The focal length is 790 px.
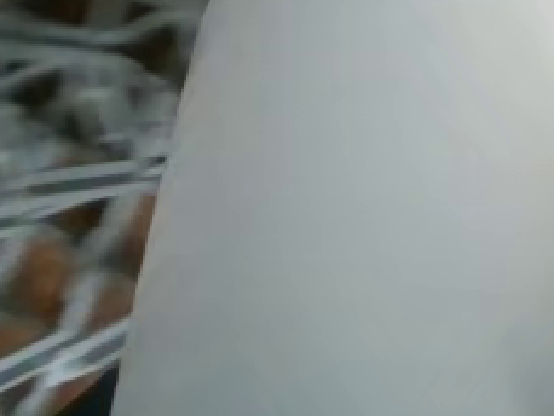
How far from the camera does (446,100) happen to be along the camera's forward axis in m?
0.08

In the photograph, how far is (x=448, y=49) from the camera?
0.281 ft

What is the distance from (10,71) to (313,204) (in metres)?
0.28

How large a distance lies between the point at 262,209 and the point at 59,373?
0.29 meters

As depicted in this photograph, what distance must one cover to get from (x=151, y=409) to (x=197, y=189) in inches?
0.93

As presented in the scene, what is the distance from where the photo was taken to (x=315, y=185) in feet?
0.26

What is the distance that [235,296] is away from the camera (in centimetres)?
7.7

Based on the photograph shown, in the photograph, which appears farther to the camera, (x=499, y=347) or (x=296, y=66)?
(x=296, y=66)

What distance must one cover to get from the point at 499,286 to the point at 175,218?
0.122 feet

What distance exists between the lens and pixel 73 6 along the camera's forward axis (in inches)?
12.64

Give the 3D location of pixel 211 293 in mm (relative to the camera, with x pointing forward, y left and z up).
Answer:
(79, 6, -8)

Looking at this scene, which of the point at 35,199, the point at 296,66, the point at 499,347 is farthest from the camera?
the point at 35,199

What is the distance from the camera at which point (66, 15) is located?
1.057 ft

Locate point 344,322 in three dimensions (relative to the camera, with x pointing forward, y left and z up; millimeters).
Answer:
(71, -6, -10)

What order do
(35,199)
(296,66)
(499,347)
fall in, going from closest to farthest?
(499,347)
(296,66)
(35,199)

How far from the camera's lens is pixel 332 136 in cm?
8.2

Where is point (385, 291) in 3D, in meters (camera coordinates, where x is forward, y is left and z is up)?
(0.072, -0.010, -0.008)

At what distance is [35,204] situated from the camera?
337mm

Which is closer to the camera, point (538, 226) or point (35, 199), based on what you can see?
point (538, 226)

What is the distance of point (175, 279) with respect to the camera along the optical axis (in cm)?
8.5

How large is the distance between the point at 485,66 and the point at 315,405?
0.136 feet

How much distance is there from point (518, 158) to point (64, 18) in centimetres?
27.6

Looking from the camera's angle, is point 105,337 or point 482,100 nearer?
point 482,100
